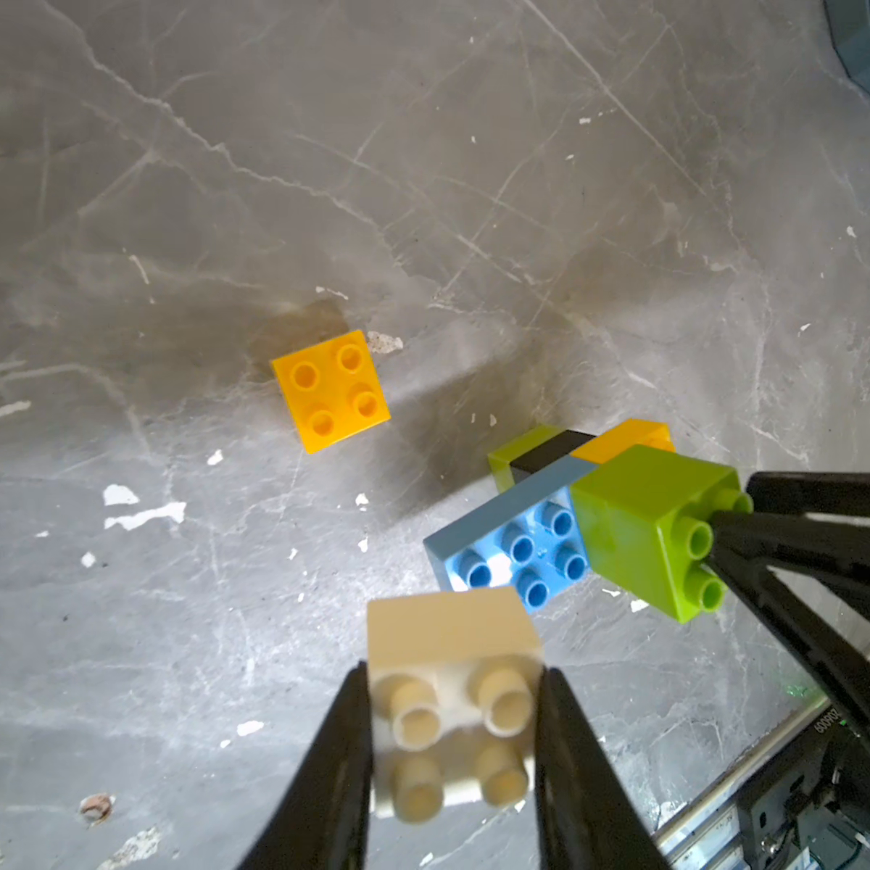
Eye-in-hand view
Query: Depth of the long blue brick at (520, 523) from the viewer, in cm? Digits only.
Result: 15.7
Query: Depth of the lime green brick at (646, 499) from the viewer, in cm? Digits only.
Result: 13.5
Query: Depth of the yellow lego brick at (327, 375) from the viewer, in cm? Digits only.
Result: 16.2
